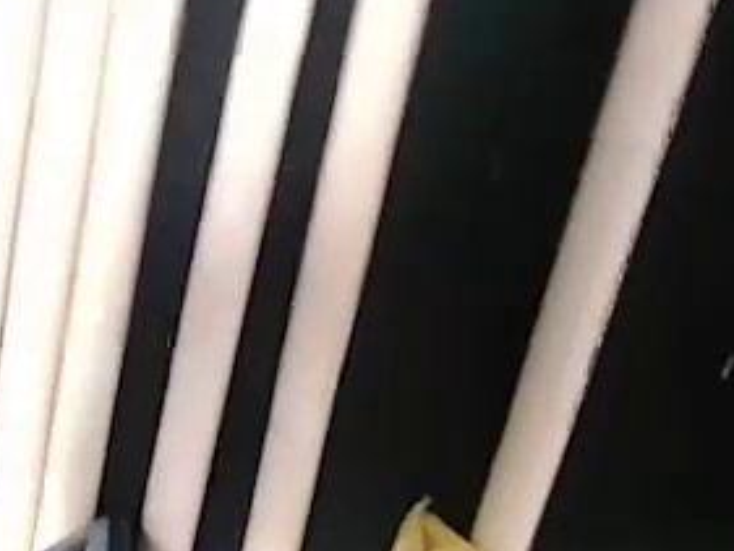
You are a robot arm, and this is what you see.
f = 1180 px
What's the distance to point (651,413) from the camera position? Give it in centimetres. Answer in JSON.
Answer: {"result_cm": 11.9}
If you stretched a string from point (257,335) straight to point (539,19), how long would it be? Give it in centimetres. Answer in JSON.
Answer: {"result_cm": 3.7}
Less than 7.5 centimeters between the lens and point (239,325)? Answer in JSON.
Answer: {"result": false}
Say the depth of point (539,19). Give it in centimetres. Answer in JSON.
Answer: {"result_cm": 10.7}
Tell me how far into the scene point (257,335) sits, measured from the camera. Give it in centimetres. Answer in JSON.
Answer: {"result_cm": 11.2}
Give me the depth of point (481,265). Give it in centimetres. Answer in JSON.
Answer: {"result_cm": 11.3}
